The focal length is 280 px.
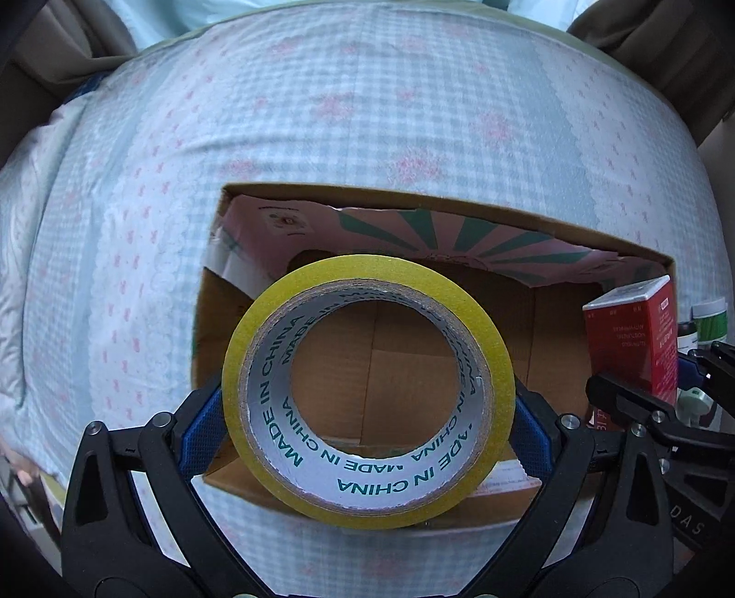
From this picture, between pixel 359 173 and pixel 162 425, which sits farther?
pixel 359 173

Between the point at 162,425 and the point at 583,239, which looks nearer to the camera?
the point at 162,425

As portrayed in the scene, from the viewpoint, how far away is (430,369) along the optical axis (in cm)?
21.1

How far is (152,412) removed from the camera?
0.710 feet

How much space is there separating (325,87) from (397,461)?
1.111ft

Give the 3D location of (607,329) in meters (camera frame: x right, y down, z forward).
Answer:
(0.113, 0.022, 0.096)

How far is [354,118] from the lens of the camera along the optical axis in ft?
0.82

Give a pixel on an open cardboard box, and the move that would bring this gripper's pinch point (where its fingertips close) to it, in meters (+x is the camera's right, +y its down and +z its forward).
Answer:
(441, 206), offset (0.037, -0.072, 0.003)

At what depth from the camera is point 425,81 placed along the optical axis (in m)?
0.26

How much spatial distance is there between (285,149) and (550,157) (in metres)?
0.27

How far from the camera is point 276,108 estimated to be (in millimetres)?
260

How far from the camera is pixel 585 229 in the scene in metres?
0.12

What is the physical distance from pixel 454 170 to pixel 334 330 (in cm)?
17.5

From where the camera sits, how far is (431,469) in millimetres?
85

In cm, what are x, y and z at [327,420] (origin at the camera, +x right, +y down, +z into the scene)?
(-3.2, 11.1, 20.7)

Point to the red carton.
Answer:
(633, 340)

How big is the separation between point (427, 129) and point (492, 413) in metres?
0.25

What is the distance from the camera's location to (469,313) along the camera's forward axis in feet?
0.26

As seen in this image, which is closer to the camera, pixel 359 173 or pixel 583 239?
pixel 583 239
